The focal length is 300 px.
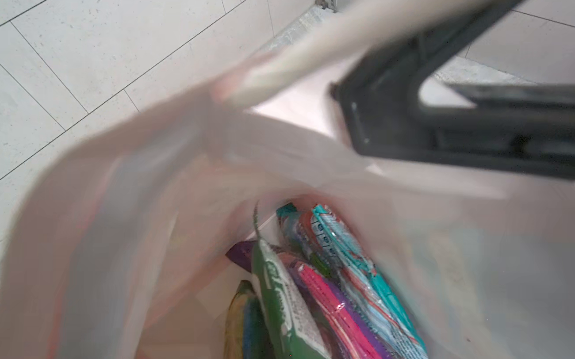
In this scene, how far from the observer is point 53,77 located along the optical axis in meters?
0.403

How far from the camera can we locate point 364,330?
234 mm

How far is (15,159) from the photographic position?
1.348 ft

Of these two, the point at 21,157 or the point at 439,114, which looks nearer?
the point at 439,114

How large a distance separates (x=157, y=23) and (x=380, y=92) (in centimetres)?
48.3

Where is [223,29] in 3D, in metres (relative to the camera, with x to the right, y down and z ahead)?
(-0.111, -0.240, 0.545)

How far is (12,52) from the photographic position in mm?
365

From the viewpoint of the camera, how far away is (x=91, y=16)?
15.89 inches

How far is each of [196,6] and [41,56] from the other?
22.1 cm

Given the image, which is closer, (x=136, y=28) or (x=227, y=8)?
(x=136, y=28)

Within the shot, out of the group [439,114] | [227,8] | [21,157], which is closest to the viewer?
[439,114]

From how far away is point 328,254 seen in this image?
0.891 ft

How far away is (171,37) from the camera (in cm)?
48.8

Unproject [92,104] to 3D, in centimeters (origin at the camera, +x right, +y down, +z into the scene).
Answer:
(-28.1, -10.0, 44.9)

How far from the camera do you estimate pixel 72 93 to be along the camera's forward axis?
1.390 feet

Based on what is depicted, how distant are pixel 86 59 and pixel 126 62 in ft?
0.167

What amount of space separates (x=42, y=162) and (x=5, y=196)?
63mm

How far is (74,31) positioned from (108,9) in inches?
1.92

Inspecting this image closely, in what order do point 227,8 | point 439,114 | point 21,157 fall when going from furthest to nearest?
point 227,8 → point 21,157 → point 439,114

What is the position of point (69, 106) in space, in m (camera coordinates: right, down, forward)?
(-0.299, -0.092, 0.428)

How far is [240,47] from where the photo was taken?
58.4 centimetres

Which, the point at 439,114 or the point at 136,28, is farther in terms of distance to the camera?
the point at 136,28

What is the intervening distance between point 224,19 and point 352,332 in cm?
50.7
